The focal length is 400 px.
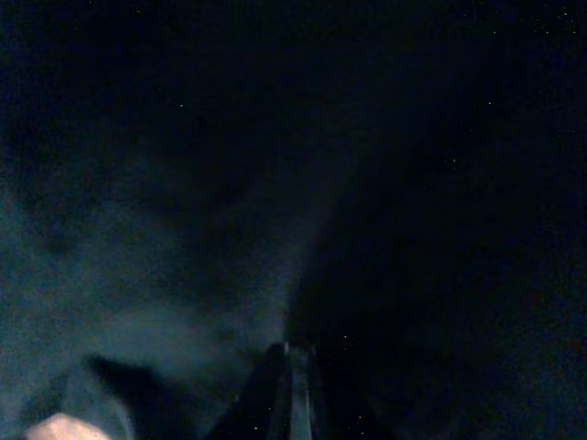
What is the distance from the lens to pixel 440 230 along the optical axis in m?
0.09

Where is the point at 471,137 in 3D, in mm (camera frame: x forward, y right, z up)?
(81, 37, 17)

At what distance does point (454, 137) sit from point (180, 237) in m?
0.08

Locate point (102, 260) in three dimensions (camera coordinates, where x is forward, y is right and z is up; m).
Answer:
(0.128, -0.062, -0.013)

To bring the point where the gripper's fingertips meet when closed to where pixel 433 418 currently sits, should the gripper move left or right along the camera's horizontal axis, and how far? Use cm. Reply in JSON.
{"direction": "right", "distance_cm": 3.3}

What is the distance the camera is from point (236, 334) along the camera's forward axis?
0.12 metres

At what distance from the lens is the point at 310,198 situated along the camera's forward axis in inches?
3.92

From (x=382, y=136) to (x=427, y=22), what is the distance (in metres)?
0.02

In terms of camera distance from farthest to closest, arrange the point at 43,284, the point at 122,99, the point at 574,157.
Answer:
1. the point at 43,284
2. the point at 122,99
3. the point at 574,157

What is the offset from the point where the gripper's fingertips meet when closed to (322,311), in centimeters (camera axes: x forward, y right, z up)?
(0.8, 0.6, 1.1)

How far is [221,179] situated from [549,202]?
7.8cm

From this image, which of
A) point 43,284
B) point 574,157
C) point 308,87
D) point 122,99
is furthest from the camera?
point 43,284

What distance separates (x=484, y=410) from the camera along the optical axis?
0.09 m

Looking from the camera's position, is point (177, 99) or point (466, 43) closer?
point (466, 43)

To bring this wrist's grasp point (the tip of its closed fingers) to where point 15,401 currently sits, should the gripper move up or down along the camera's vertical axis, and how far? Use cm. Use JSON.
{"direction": "down", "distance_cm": 3.7}

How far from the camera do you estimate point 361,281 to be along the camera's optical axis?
0.319ft

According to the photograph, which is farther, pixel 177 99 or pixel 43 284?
pixel 43 284

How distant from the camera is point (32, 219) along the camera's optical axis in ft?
0.44

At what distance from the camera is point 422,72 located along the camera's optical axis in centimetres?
8.2

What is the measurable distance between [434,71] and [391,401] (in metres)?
0.08

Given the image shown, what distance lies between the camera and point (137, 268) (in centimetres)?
12.5

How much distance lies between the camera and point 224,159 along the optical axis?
10.7 cm

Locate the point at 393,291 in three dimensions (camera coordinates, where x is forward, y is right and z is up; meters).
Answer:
(0.095, 0.024, -0.017)

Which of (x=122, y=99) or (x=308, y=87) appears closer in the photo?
(x=308, y=87)

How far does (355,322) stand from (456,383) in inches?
1.07

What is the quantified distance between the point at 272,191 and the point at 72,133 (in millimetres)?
68

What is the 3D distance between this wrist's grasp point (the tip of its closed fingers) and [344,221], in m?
0.04
